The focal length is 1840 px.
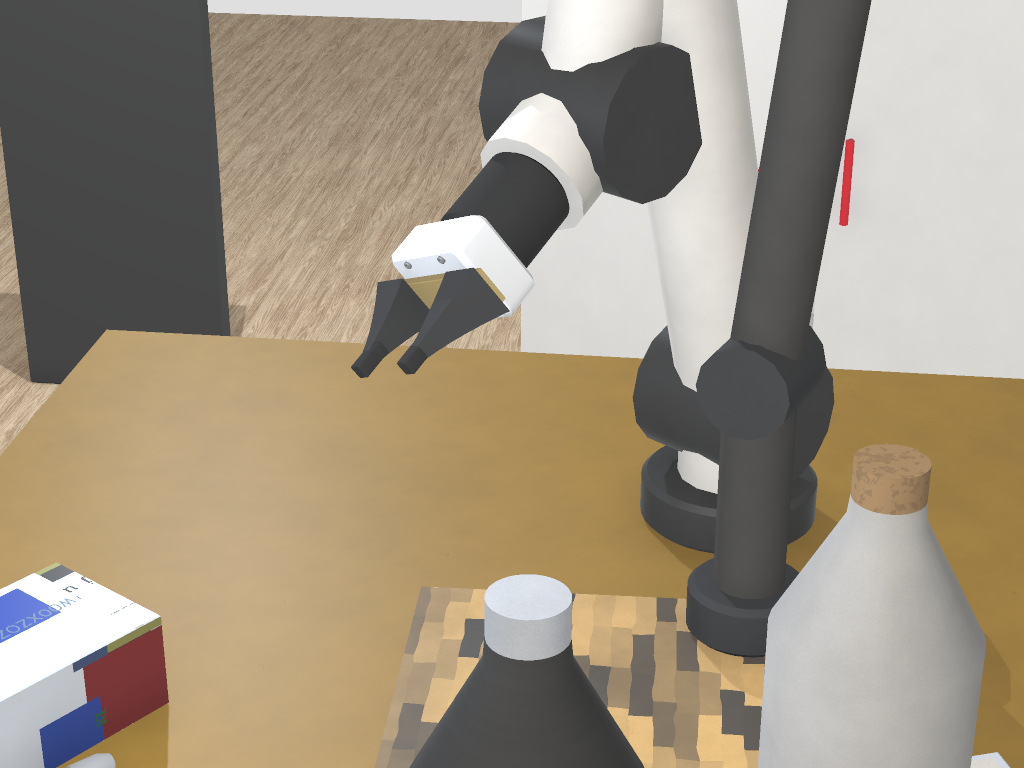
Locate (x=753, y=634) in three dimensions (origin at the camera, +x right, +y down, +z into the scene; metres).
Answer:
(0.150, 0.156, 1.144)

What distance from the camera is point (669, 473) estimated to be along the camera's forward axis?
1307 millimetres

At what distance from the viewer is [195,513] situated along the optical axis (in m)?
1.325

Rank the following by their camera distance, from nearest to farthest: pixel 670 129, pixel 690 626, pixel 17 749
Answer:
pixel 17 749, pixel 670 129, pixel 690 626

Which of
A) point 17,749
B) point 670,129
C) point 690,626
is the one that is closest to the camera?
point 17,749

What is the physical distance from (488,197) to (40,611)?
360mm

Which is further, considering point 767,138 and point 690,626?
point 690,626

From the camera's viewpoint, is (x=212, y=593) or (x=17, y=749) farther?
(x=212, y=593)

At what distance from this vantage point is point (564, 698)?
2.062ft

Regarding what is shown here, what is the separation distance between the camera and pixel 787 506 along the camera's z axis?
1137 millimetres

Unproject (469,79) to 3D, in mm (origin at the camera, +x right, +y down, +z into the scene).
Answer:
(-111, -793, 4793)

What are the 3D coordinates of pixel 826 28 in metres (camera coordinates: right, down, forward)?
(0.169, -0.191, 0.989)

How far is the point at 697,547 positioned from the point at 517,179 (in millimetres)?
336

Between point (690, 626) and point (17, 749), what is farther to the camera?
point (690, 626)

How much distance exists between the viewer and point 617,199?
2281 millimetres

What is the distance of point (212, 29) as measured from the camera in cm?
527.4

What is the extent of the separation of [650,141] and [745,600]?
292 millimetres

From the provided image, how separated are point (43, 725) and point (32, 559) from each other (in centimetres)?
25.1

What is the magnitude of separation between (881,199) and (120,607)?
141.2 cm

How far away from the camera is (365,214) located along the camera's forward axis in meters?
3.843

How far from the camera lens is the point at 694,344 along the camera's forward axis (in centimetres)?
122.3

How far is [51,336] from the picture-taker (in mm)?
3036

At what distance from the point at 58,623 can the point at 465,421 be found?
46.3 cm
